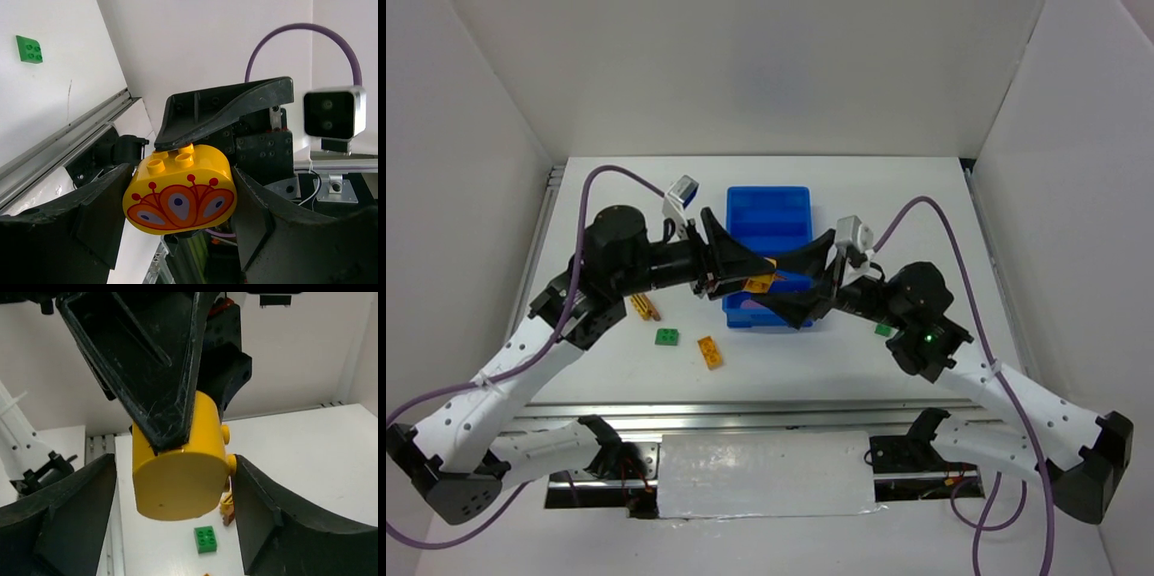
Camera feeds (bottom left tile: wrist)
How far from the camera would you say point (68,481) is?
A. 11 cm B. 19 cm
A
What distance is there between point (68,481) and the green lego at (205,538)?
A. 22 cm B. 46 cm C. 10 cm D. 100 cm
B
Measure the straight-line distance from point (54,403) to point (274,540).
A. 49 cm B. 77 cm C. 32 cm
B
Please tell me the depth of point (54,403) as seen from the camera.
A. 32 cm B. 49 cm C. 117 cm D. 75 cm
D
please estimate depth for the green lego at (205,538)
A. 54 cm B. 15 cm C. 29 cm D. 8 cm
A
